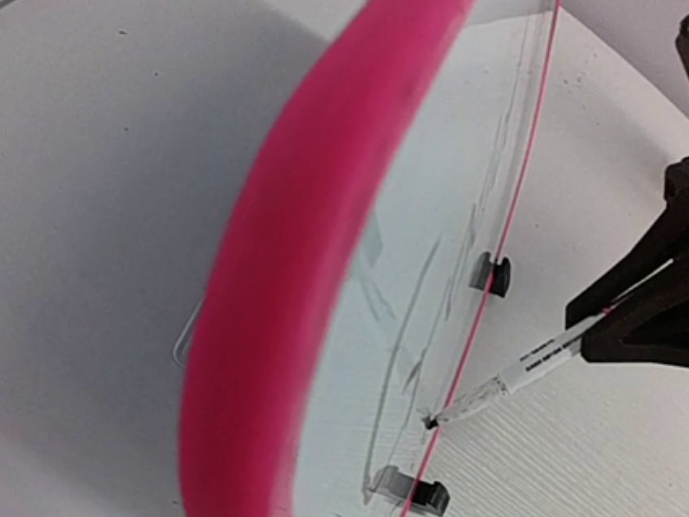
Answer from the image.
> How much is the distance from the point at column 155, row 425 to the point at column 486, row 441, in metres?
0.197 m
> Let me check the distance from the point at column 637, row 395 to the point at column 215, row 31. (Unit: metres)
0.438 m
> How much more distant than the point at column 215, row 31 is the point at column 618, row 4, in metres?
0.194 m
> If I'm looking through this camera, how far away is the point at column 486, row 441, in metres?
0.323 m
